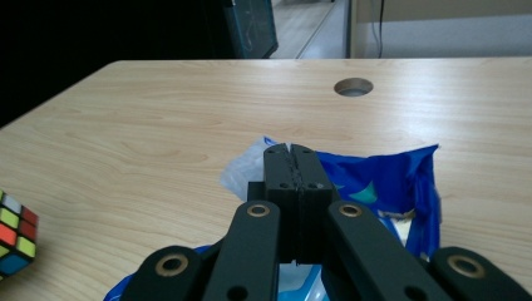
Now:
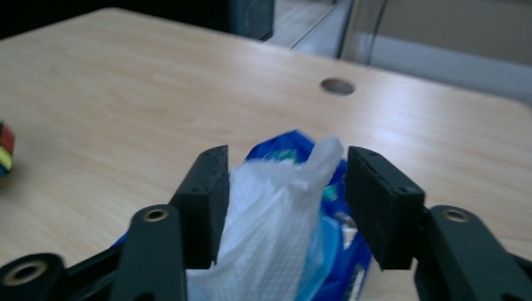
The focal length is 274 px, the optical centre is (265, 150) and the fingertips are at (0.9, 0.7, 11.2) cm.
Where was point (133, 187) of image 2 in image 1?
[155, 245]
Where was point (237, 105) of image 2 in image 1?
[249, 131]
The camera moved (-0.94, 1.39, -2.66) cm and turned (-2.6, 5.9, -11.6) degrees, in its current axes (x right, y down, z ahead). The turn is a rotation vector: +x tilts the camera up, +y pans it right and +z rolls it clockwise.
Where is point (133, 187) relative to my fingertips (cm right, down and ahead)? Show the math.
In image 1: (155, 245)
Lens distortion: small
Corrected for the turn = (155, 245) rotated by (2.6, -5.9, 11.6) degrees = (106, 208)
Shift in x = 106 - 133 = -27 px
Pixels from centre = 106 - 265 = -159 px
Depth = (focal length · move right - pixels from centre · move ahead) / shift = (274 · (-0.94) - (-159) · (-2.66)) / (-27) = (-257.56 - 422.94) / (-27) = -680.5 / (-27) = 25.2 cm
Right of the camera = (x - centre x) · depth / focal length = (133 - 265) · 25.2 / 274 = -12.1 cm
Down from the camera = (y - centre y) · depth / focal length = (187 - 150) · 25.2 / 274 = 3.4 cm
Offset = (right, down, depth) - fingertips = (-12.1, 3.4, 25.2) - (0.9, 0.7, 11.2) = (-13.0, 2.7, 14.0) cm
Is that point where the fingertips would close? no
